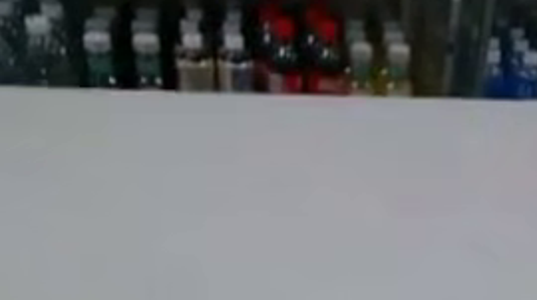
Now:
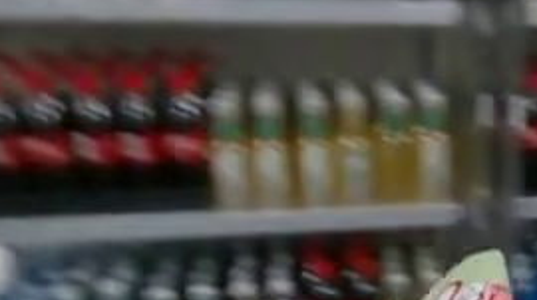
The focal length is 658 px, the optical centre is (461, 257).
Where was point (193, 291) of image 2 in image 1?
[137, 40]
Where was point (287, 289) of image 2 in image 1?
[241, 47]
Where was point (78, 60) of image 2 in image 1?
out of view
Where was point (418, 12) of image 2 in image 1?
out of view
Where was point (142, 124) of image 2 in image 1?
out of view
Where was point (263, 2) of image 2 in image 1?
out of view
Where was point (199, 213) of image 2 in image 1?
out of view
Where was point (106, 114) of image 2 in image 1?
out of view
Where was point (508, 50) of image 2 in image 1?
out of view
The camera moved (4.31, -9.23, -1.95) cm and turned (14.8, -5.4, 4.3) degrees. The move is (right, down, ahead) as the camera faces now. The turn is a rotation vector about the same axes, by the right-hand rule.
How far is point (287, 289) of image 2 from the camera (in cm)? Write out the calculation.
In image 1: (241, 47)
Lens distortion: small
Corrected for the turn = (241, 47) rotated by (-14.8, 5.4, -4.3) degrees = (308, 240)
Shift in y = 240 − 289 = -49 px
Pixels from centre = 240 − 257 = -17 px
Depth = (focal length × move down − pixels from centre × move ahead) ÷ shift = (658 × (-9.23) − (-17) × (-1.95)) ÷ (-49) = (-6073.34 − 33.15) ÷ (-49) = -6106.49 ÷ (-49) = 124.6 cm
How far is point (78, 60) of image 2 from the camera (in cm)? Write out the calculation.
In image 1: out of view, so can't triangulate
Depth by eye ≈ 119.0 cm
